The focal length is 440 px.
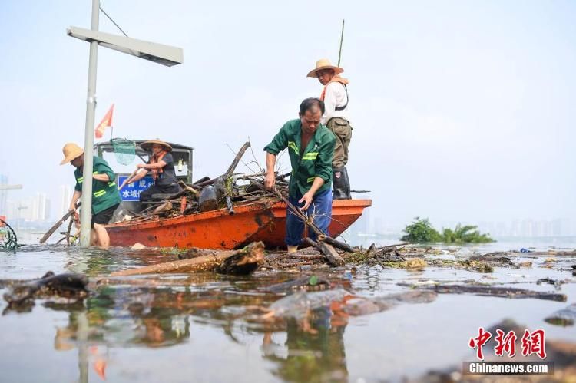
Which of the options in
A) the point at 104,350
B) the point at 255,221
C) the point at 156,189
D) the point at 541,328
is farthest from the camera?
the point at 156,189

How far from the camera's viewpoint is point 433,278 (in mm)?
3725

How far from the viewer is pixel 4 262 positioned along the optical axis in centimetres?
510

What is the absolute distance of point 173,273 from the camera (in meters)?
3.68

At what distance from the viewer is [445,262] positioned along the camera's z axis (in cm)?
567

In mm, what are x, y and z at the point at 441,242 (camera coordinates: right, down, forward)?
(6320, 2080, 18203)

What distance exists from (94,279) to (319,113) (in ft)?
10.8

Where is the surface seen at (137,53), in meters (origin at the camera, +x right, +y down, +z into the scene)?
(-2.45, -2.25, 7.23)

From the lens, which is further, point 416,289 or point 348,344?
point 416,289

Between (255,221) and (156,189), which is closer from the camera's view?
(255,221)

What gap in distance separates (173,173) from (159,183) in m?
0.36

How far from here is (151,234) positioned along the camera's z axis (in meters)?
8.23

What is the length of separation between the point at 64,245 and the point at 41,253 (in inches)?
116

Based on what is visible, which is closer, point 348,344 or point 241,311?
point 348,344

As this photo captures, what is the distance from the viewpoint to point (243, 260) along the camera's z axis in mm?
3572

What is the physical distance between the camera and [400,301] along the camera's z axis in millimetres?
2523

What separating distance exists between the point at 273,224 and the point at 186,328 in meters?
5.27

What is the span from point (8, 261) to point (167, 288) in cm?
350

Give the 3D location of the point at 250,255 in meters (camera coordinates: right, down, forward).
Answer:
(-0.30, 0.52, 3.54)

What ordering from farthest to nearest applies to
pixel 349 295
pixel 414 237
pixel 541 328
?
pixel 414 237 > pixel 349 295 > pixel 541 328

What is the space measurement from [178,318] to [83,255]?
4425 mm

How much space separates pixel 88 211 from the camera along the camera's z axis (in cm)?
721

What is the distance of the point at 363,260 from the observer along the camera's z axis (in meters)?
5.03
